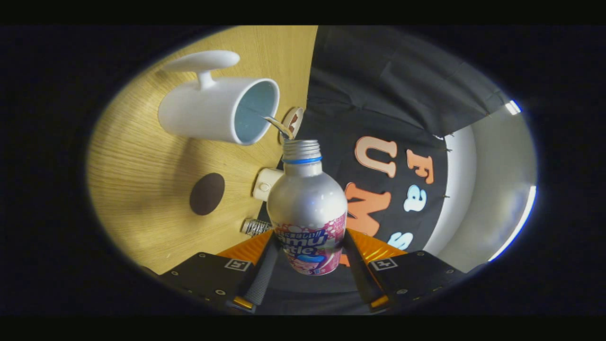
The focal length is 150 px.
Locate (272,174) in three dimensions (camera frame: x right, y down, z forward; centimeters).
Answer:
(-11.0, -0.8, 47.5)

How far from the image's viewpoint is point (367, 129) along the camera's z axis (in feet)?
2.838

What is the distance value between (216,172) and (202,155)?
57mm

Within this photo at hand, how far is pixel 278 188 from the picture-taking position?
0.112m

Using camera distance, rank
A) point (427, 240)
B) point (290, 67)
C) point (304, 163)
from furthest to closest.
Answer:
point (427, 240)
point (290, 67)
point (304, 163)

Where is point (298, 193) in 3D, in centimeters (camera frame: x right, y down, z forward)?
(-0.6, 1.3, 10.4)

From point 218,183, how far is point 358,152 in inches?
30.70

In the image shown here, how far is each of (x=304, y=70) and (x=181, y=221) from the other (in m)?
0.629

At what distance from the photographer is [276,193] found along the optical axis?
0.111m

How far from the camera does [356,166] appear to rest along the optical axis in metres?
0.854

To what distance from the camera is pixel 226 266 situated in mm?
69

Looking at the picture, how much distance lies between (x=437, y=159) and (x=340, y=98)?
861 millimetres

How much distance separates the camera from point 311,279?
731 mm

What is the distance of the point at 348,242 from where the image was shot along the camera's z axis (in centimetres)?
12.3

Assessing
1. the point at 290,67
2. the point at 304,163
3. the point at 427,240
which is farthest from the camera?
the point at 427,240

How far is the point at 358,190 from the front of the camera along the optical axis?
0.836m

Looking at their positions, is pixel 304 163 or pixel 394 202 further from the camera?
pixel 394 202

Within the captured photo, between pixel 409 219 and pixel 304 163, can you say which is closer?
pixel 304 163

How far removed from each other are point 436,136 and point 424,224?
76.5 centimetres

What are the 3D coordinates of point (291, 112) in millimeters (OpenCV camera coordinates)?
(-57, -257, 496)

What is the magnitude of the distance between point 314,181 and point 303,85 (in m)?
0.576

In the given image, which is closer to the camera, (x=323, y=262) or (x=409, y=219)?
(x=323, y=262)

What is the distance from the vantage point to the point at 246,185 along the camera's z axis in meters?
0.398
